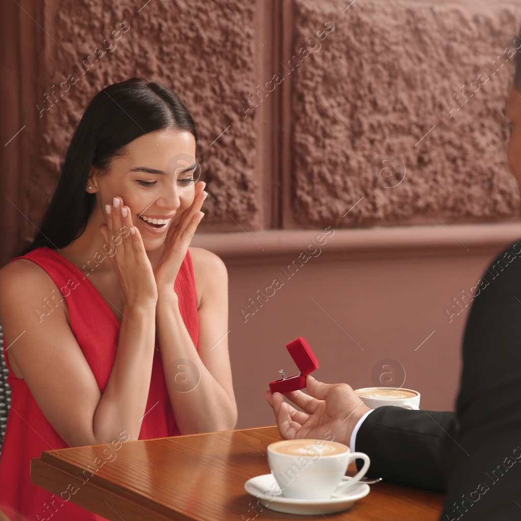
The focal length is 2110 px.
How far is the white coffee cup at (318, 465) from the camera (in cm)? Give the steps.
Edges: (268, 463), (370, 463)
Real span ≈ 13.0 cm
Span in the image = 370 − 268 = 102 px
Distance from the camera = focal length × real span / span in the image = 2110 × 13.0 / 102 = 268.9 cm
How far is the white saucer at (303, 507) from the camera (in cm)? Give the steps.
Edges: (245, 483), (368, 493)
Real span ≈ 15.9 cm
Span in the image = √((368 − 245)² + (493 − 483)²) = 123 px
Distance from the camera = focal length × real span / span in the image = 2110 × 15.9 / 123 = 272.8 cm
